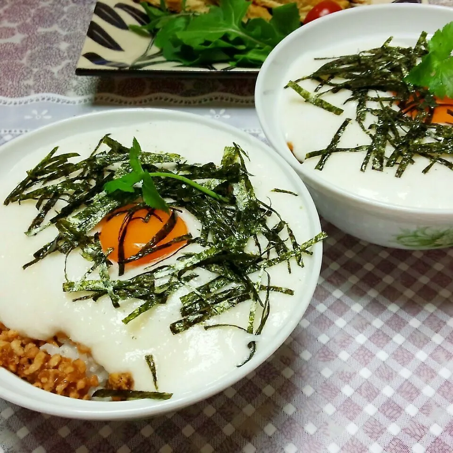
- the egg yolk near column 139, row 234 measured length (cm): 4
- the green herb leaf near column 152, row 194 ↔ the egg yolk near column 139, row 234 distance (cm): 2
